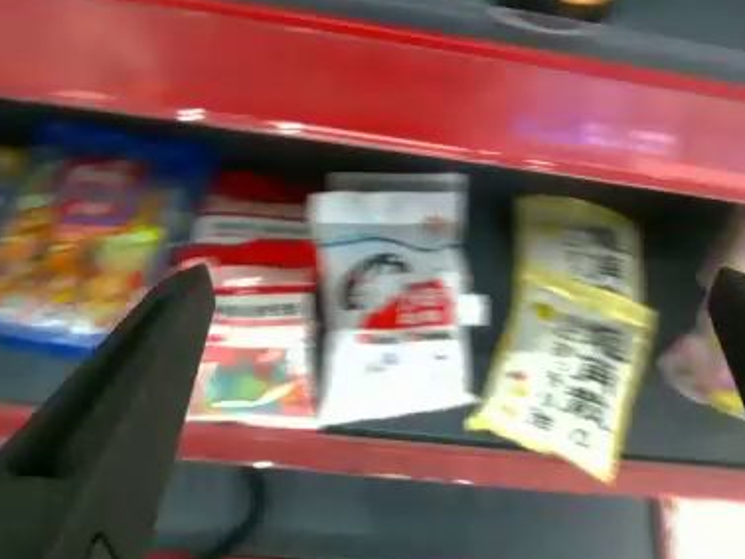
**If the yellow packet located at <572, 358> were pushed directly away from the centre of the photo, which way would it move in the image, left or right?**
right

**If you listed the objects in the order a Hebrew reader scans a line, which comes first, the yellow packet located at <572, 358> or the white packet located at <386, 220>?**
the yellow packet

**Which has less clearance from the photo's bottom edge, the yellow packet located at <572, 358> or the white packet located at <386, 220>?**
the yellow packet

